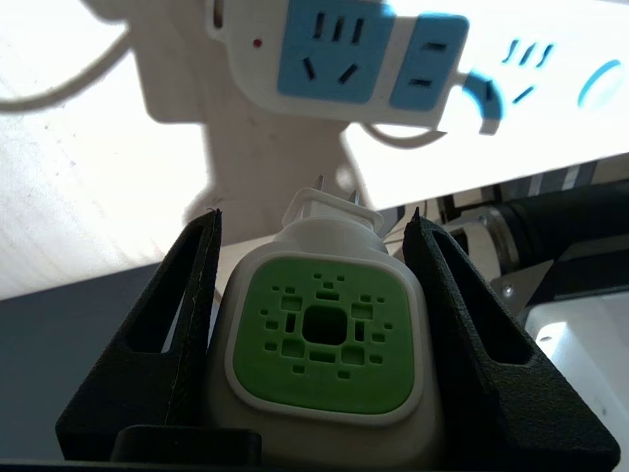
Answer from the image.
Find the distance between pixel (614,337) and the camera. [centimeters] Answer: 36.1 centimeters
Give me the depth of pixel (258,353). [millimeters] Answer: 77 millimeters
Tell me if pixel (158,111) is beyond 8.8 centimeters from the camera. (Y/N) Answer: Y
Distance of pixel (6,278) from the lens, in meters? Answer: 0.264 meters
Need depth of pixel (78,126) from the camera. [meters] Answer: 0.202 meters
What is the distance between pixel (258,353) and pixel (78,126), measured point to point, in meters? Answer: 0.181 meters
